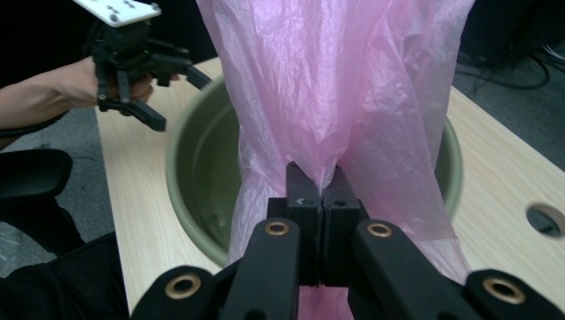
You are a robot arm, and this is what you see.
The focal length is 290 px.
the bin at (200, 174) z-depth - 24.8 centimetres.
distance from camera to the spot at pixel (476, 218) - 38.0 centimetres.
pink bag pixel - (347, 86)
